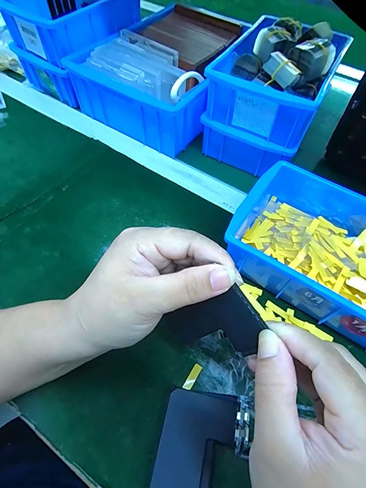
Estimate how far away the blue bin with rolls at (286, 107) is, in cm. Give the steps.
Opposite edges: (206, 67), (325, 97)
Physical size ≈ 16.1 cm
Size in pixels = √((325 − 206)² + (97 − 67)²) = 123 px
Focal length ≈ 270 px
Depth = focal length × physical size ÷ size in pixels = 270 × 16.1 ÷ 123 = 35.3 cm
